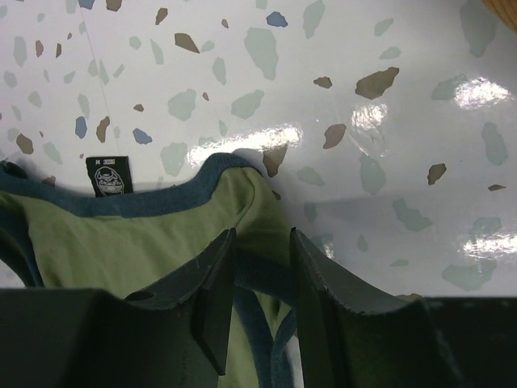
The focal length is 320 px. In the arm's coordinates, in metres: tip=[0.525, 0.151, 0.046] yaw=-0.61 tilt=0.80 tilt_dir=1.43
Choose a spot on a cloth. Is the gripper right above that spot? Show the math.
Cloth: at (115, 242)
Going straight down, the gripper lands at: (277, 227)
Error right in the image: about -0.130 m
Error up in the image: about -0.029 m
Image right, in the arm's axes = (cos(yaw), sin(yaw)) = (cos(-0.61), sin(-0.61)) = (0.820, -0.573)
Image up, in the arm's axes = (-sin(yaw), cos(yaw)) = (0.573, 0.820)
Move = error right * image right + error up * image up = -0.130 * (0.820, -0.573) + (-0.029) * (0.573, 0.820) = (-0.123, 0.051) m
Goal = tip + move = (0.525, 0.151) + (-0.123, 0.051) = (0.402, 0.202) m
Distance to move = sqrt((-0.123)^2 + 0.051^2) = 0.133 m
Lined up (within 0.02 m)? 0.133 >= 0.02, so no
